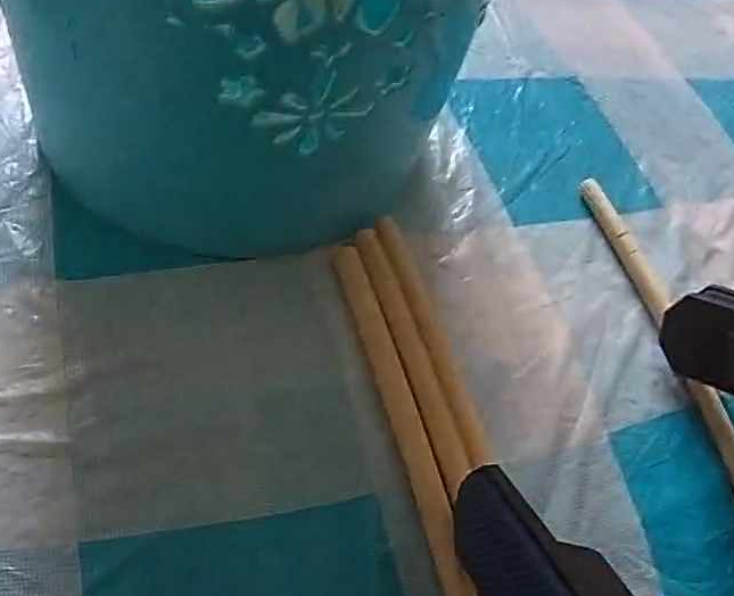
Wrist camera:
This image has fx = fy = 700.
checking depth order, the spot at pixel (195, 350) or the spot at pixel (695, 170) nearer the camera? Answer in JSON.
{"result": "spot at pixel (195, 350)"}

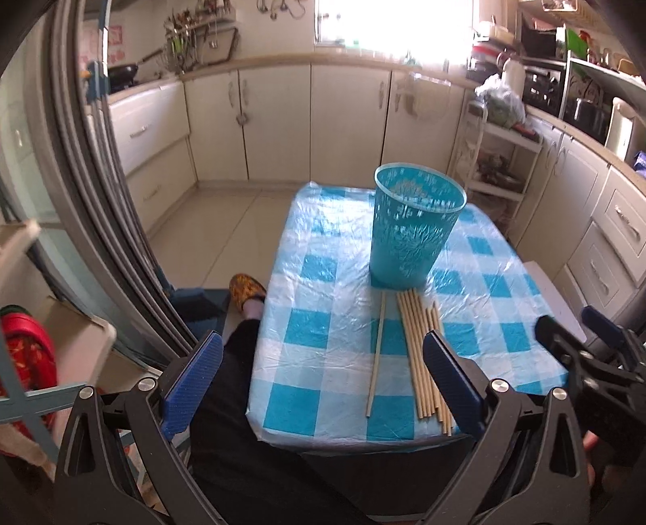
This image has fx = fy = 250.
checking depth order, the spot at pixel (209, 205) or the spot at pixel (178, 375) nearer the camera? Answer in JSON.
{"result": "spot at pixel (178, 375)"}

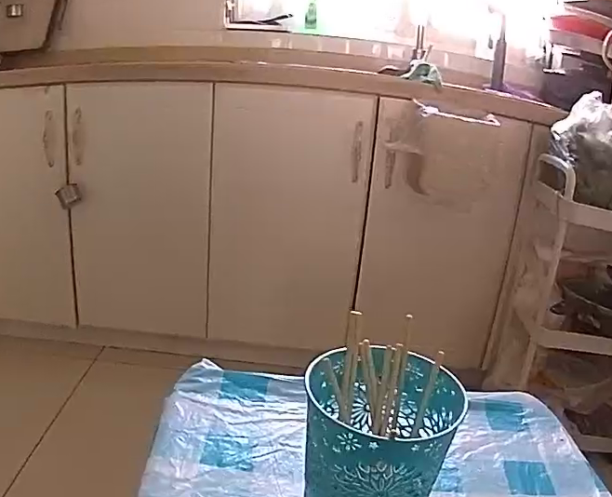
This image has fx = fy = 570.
checking depth order, the spot at pixel (553, 330) or the spot at pixel (272, 207) nearer the camera? Answer in JSON.
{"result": "spot at pixel (553, 330)"}

